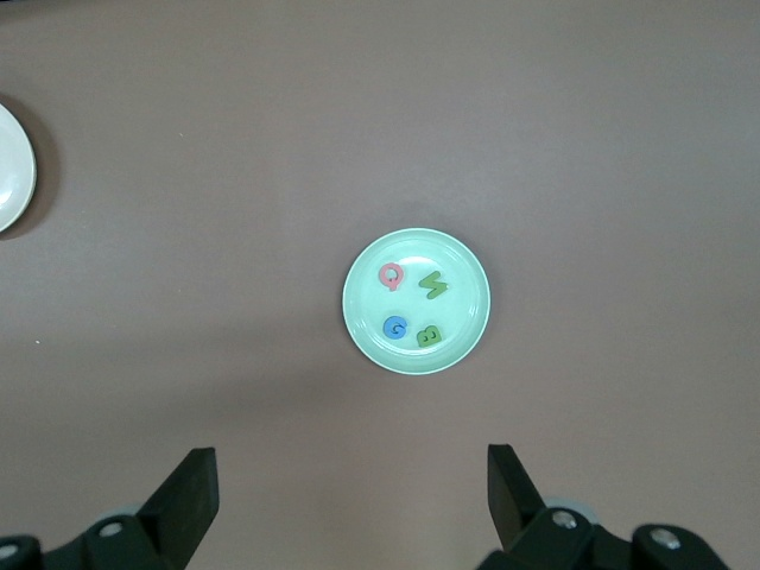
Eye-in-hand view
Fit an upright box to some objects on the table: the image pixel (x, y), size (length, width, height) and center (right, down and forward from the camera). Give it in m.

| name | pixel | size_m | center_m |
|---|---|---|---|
| mint green plate | [417, 301] | [0.192, 0.191, 0.019] | [0.050, 0.023, 0.626] |

